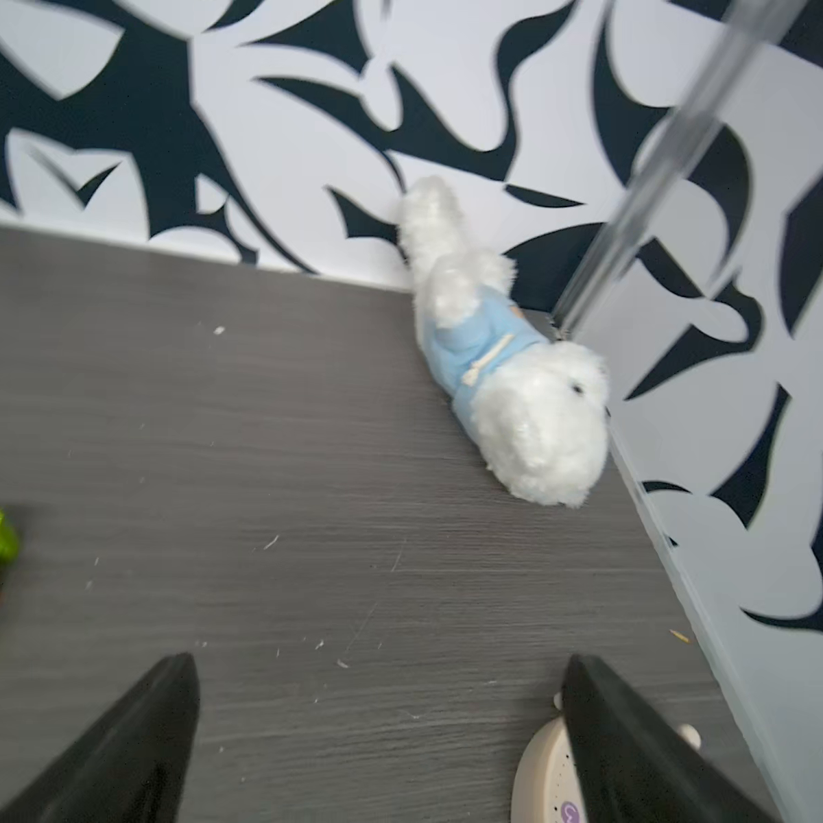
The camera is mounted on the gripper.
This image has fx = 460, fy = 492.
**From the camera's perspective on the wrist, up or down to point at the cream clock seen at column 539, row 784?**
down

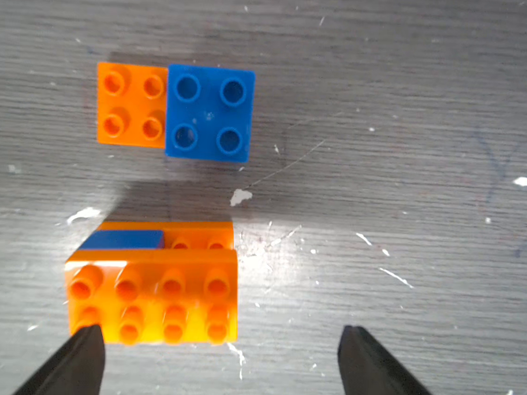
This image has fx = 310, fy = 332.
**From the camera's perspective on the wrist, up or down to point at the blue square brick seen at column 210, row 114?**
up

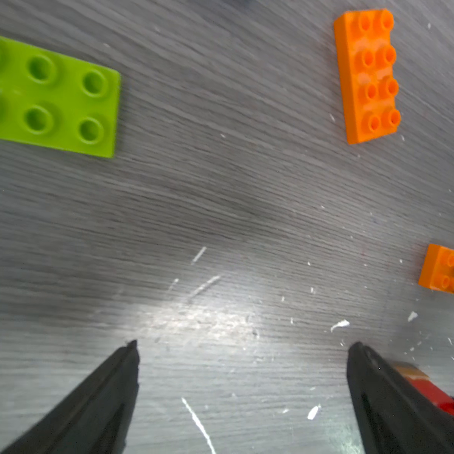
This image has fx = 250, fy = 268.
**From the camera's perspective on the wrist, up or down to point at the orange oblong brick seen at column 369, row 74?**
up

